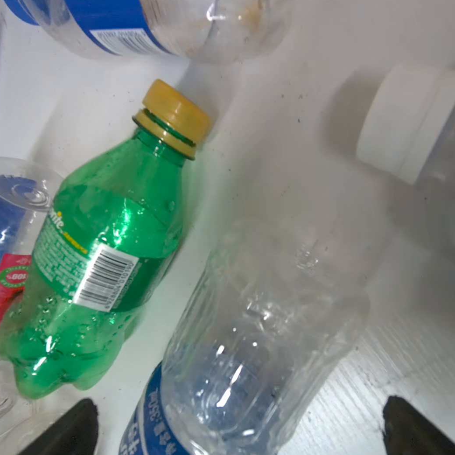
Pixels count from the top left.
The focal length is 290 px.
**Question:** Could you work out how far sideways the hand must move to line up with the green bottle? Use centimetres.
**Answer:** left by 5.9

**Question:** How far forward, along the gripper's axis, is the green bottle from the tips of the jaws? Use centimetres. Digits only.
**Answer:** 5.5

**Question:** in gripper frame, up/down to the green bottle? Use centimetres.
**Answer:** up by 3.1

